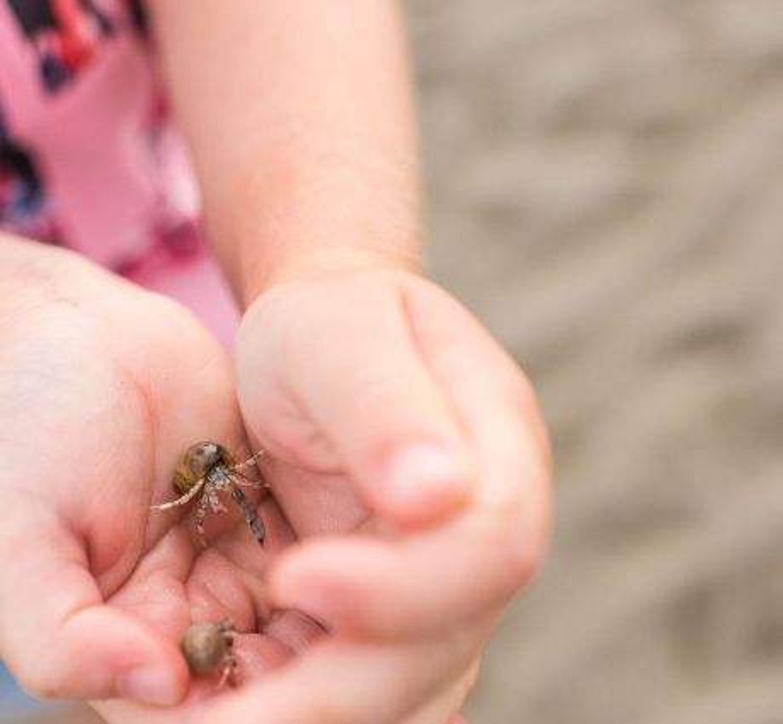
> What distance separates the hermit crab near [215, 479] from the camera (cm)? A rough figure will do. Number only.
29
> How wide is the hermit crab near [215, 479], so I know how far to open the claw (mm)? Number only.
16
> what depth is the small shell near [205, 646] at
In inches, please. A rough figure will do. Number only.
11
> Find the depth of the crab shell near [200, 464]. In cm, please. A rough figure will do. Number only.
31
